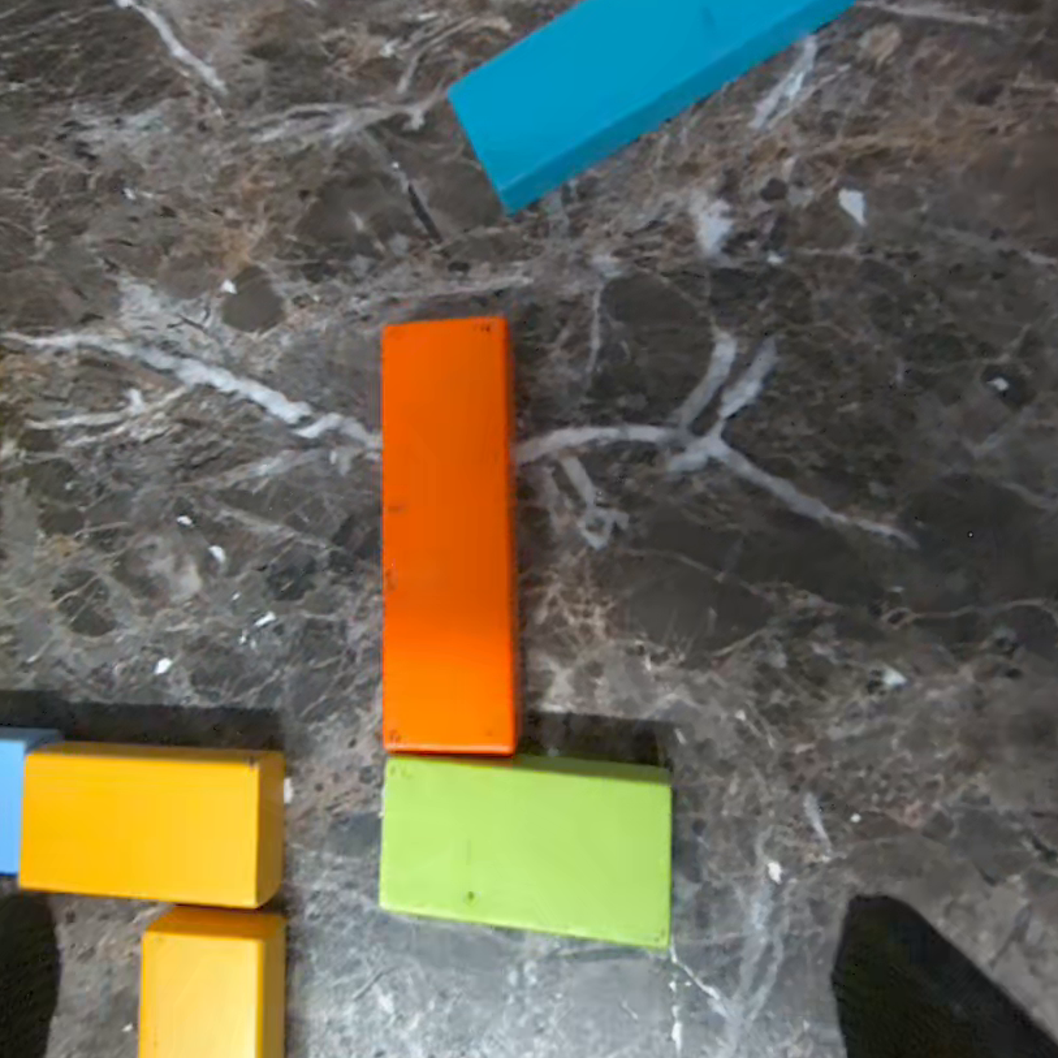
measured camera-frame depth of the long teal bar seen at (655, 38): 19.8 cm.
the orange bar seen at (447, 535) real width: 2.9 cm.
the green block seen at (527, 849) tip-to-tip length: 6.0 cm.
